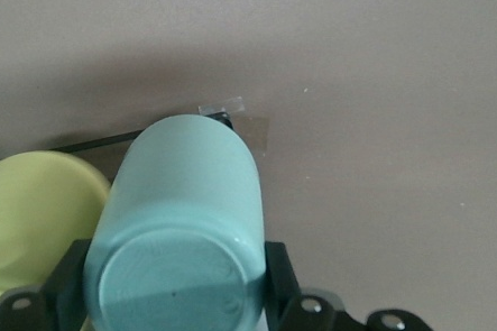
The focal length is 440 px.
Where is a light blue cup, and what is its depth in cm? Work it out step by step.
Position in the image: (176, 257)
Opposite edges: (92, 244), (263, 244)
Size in pixels = 263 - 92 = 171 px
Physical size ≈ 5.2 cm
Distance = focal length * physical size / size in pixels = 440 * 5.2 / 171 = 13.4 cm
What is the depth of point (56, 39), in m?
0.277
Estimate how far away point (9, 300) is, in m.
0.112
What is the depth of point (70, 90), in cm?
28.4
